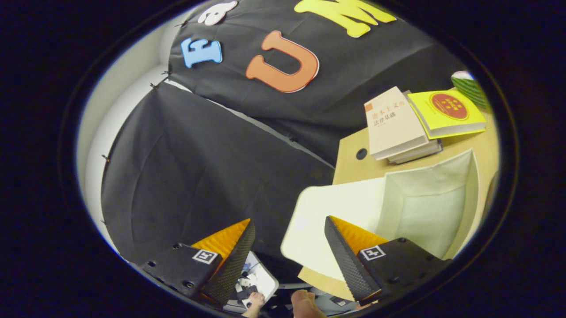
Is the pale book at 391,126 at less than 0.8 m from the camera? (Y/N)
Y
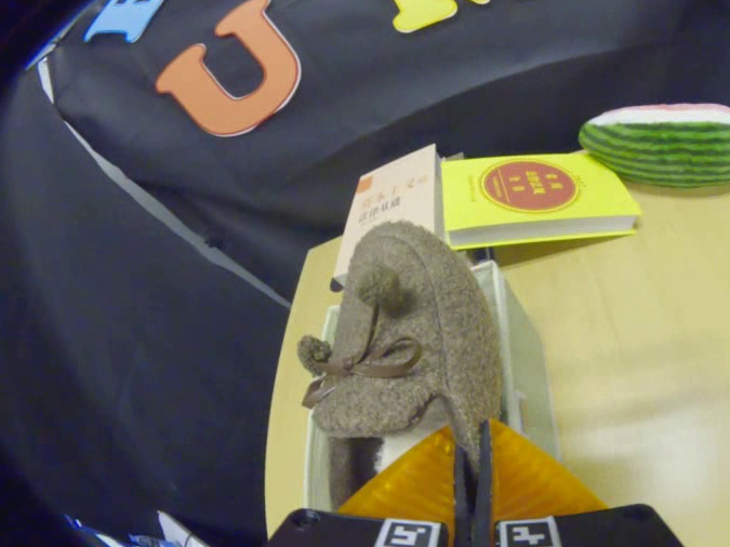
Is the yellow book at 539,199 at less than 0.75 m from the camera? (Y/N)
Y
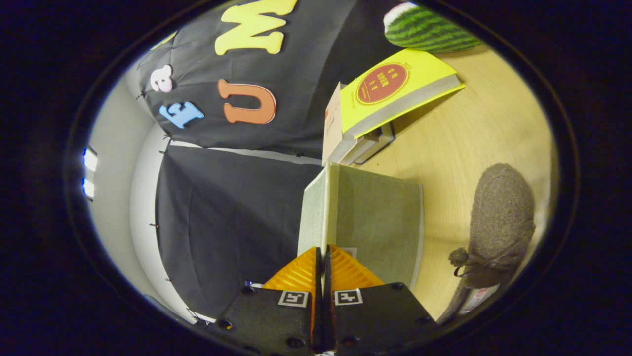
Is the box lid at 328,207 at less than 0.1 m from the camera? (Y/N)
N
